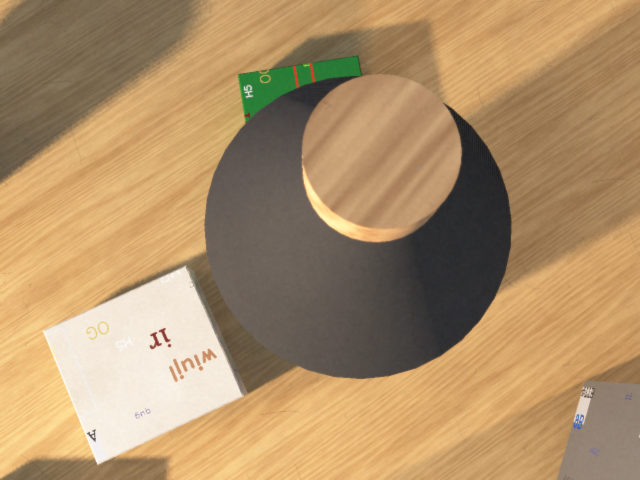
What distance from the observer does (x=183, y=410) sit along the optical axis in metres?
0.42

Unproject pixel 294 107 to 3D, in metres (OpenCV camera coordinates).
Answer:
(-0.007, -0.035, 0.208)

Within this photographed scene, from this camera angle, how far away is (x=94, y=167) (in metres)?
0.47

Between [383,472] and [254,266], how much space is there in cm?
27.5

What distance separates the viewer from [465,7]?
0.48m

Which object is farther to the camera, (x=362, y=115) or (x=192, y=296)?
(x=192, y=296)

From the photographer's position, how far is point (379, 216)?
0.15 metres

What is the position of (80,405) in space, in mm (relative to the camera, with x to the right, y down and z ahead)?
(-127, 88, 418)

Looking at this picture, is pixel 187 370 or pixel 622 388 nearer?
pixel 622 388

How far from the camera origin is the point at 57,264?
0.46 metres

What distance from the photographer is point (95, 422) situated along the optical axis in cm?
41.7

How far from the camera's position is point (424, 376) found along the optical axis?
44.9cm

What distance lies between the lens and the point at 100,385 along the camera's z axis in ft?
1.38

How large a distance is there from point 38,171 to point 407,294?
0.34 metres

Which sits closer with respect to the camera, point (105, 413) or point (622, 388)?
point (622, 388)

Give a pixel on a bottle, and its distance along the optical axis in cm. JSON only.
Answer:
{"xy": [357, 226], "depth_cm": 14.7}

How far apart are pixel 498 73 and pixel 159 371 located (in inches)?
10.39

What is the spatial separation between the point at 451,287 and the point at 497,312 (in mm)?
268
